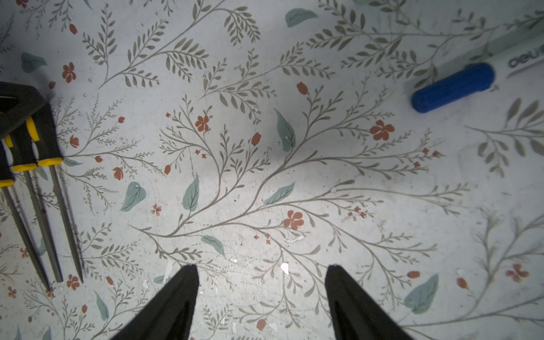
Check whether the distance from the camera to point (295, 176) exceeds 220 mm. no
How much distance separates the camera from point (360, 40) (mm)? 138
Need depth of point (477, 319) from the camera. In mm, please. 140
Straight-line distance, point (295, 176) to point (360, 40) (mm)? 104
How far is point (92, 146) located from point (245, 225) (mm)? 168
